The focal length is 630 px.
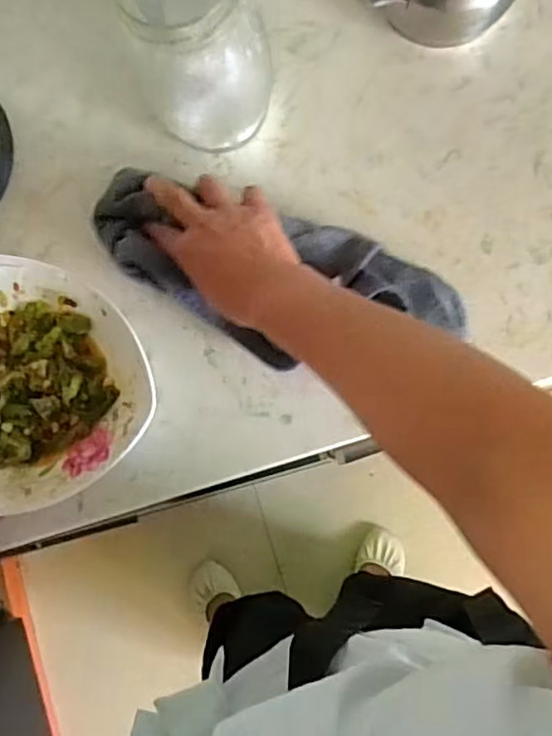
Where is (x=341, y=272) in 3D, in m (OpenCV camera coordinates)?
(0.048, -0.070, 0.466)

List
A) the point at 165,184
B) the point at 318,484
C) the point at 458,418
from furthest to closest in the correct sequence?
the point at 318,484 → the point at 165,184 → the point at 458,418

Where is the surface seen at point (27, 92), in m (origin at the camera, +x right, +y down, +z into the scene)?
(-0.217, -0.240, 0.565)

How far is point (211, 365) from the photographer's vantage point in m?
0.511

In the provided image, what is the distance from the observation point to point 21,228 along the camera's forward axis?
54.8 centimetres

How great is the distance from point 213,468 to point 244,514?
771 mm

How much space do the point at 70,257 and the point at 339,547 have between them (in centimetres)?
86.1

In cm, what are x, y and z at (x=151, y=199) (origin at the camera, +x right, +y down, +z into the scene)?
(-9.6, -12.9, 49.2)

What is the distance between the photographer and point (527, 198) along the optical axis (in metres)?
0.508

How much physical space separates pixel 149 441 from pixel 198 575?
2.616 ft

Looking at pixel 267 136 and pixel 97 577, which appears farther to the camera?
pixel 97 577

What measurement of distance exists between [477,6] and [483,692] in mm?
500

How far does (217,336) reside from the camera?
51.4 centimetres

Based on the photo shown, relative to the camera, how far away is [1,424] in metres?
0.490

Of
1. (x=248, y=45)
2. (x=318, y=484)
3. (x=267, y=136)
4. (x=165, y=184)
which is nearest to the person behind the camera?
(x=248, y=45)

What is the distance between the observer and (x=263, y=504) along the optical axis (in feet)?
4.059

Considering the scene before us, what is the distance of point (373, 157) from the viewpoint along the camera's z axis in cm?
52.4

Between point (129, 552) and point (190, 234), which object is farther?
point (129, 552)

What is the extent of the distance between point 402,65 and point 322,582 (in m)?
0.962

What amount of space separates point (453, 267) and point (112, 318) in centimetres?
27.2

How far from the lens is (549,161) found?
1.679 feet

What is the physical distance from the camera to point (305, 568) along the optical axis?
1.227 metres

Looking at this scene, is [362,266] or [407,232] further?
[407,232]
